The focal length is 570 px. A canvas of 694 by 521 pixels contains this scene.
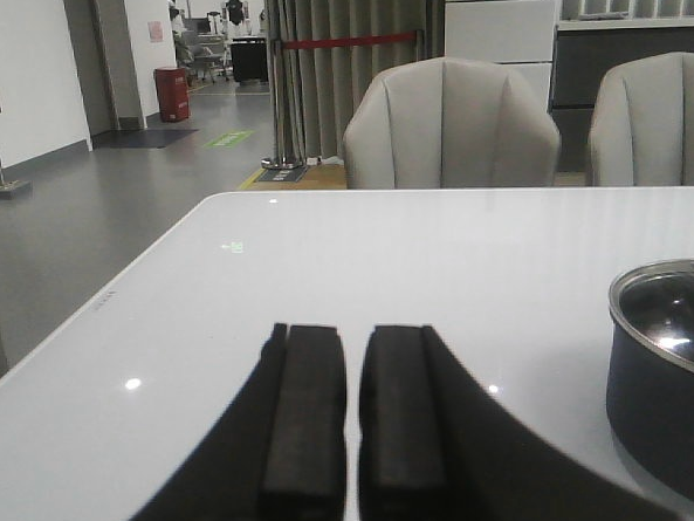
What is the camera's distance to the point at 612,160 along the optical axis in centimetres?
121.0

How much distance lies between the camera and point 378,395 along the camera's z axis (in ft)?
0.321

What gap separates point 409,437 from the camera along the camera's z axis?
0.091 m

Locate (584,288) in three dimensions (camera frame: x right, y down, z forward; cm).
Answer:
(23.9, 2.8, 57.9)

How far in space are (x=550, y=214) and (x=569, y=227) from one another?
49 mm

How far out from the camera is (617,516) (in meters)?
0.068

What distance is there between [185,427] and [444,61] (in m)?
1.161

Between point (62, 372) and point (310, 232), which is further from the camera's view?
point (310, 232)

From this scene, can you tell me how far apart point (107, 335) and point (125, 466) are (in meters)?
0.156

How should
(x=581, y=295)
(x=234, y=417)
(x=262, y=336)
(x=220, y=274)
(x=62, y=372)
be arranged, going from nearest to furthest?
(x=234, y=417) < (x=62, y=372) < (x=262, y=336) < (x=581, y=295) < (x=220, y=274)

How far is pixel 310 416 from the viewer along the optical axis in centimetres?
8.8

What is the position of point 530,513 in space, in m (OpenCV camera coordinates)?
(0.021, 0.029, 0.068)

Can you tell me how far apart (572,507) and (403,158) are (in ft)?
4.274

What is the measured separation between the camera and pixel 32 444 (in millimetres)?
401

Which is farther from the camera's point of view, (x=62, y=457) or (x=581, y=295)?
(x=581, y=295)

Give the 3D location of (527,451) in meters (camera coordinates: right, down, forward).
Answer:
(0.025, 0.027, 0.082)

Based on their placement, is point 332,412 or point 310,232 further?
point 310,232

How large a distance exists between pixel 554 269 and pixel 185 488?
60.2 cm

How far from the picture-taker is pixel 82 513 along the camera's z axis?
0.346 m

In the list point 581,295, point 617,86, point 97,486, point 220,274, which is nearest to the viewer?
point 97,486

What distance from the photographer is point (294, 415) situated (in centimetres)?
8.8

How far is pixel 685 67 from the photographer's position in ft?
4.115

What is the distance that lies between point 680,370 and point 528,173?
1012 mm
